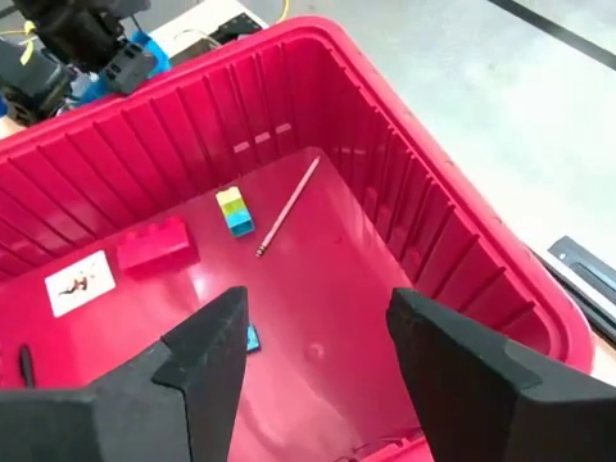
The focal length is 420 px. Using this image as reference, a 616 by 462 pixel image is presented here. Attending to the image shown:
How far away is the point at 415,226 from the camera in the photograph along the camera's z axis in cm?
38.1

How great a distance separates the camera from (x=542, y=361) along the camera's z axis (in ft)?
0.225

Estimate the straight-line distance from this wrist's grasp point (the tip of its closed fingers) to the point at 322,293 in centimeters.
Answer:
37.3

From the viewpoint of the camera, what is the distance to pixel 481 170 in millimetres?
1544

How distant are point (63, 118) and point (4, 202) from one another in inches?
4.53

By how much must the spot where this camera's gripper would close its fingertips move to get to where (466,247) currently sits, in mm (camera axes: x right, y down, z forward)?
(112, -7, 203)

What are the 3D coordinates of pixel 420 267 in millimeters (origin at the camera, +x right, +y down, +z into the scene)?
(107, 35, 408)

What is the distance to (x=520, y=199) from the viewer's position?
1482mm

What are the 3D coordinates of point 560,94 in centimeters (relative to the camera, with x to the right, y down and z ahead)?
(98.6, -53.6, 168.3)

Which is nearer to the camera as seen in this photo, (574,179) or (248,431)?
(248,431)

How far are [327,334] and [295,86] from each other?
274mm

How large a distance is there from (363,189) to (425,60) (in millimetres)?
1561

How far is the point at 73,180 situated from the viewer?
0.429 meters

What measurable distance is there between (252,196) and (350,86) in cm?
20.6

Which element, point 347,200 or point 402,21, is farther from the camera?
point 402,21

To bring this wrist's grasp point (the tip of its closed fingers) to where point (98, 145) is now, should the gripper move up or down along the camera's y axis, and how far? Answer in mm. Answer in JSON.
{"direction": "up", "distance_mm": 105}

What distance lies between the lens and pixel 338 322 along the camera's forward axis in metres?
0.464

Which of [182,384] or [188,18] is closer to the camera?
[182,384]

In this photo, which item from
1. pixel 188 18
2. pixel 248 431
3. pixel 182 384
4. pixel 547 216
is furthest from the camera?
pixel 547 216

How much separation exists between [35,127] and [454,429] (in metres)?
0.439

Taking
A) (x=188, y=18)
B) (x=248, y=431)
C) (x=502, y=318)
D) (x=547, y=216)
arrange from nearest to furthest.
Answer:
(x=502, y=318) → (x=248, y=431) → (x=188, y=18) → (x=547, y=216)

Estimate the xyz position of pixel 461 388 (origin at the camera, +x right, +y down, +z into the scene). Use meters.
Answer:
(0.027, 0.027, 0.074)

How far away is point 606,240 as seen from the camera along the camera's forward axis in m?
1.396

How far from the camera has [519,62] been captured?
1.773 m

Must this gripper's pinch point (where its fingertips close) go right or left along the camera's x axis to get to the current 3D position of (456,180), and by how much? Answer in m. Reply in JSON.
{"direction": "right", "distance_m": 0.103}

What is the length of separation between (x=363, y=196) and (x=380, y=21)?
1746 mm

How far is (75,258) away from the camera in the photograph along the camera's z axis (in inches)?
20.32
